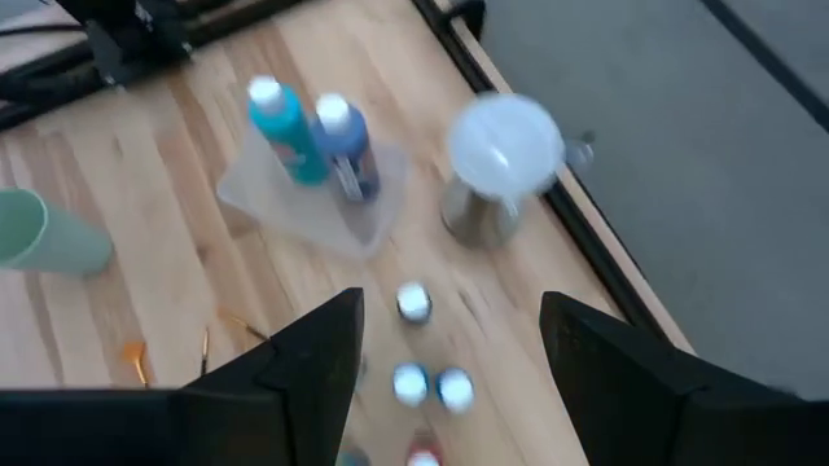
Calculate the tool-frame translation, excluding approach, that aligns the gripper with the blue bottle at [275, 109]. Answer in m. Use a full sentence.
To line the gripper up with the blue bottle at [275, 109] in its own frame, it should move 0.140 metres to the left and 0.029 metres up.
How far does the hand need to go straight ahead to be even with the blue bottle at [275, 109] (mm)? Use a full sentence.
In the gripper's forward direction, the gap from the tips to the blue bottle at [275, 109] measures 303 millimetres.
